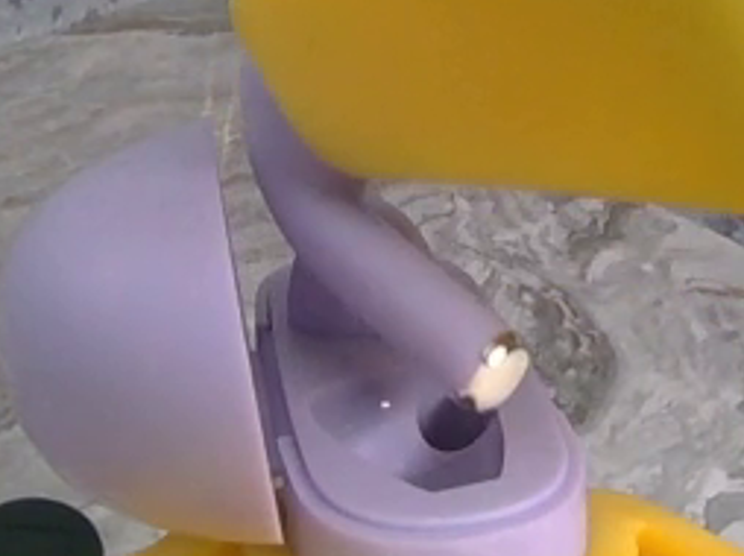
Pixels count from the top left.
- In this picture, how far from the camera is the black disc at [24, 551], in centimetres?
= 37.3
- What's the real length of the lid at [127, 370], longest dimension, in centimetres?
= 2.4
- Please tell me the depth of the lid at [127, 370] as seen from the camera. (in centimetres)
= 7.0
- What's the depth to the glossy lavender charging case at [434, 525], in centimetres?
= 7.0
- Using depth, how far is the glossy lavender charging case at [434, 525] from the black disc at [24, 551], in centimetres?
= 34.7
